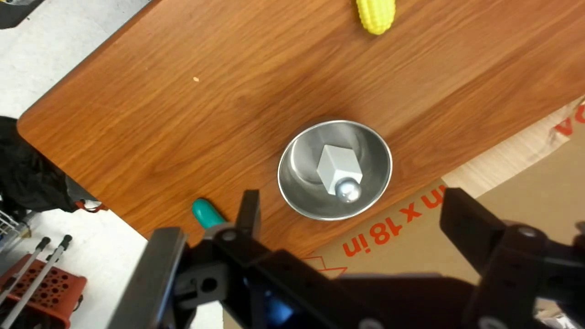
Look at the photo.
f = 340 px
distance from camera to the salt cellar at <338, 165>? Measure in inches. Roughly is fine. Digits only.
14
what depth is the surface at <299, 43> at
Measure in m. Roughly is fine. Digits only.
0.33
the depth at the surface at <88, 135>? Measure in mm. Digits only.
358
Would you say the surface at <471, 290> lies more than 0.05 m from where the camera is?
Yes
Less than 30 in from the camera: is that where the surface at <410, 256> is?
Yes
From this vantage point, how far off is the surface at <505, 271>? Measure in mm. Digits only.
90
